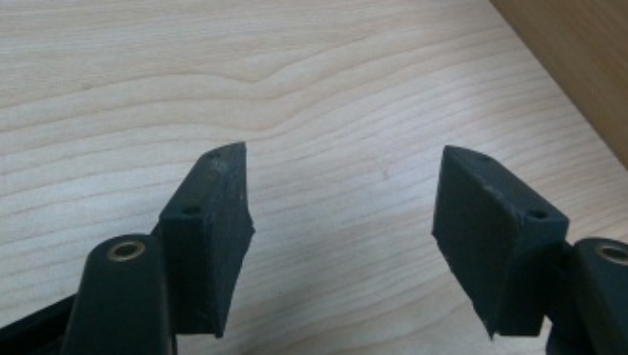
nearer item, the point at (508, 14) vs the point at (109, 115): the point at (109, 115)
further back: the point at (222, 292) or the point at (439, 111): the point at (439, 111)
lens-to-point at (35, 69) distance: 163 mm
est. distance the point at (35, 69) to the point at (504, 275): 182 mm
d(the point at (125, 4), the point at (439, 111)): 150 mm
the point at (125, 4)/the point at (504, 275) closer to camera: the point at (504, 275)
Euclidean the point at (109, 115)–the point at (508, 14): 193 mm
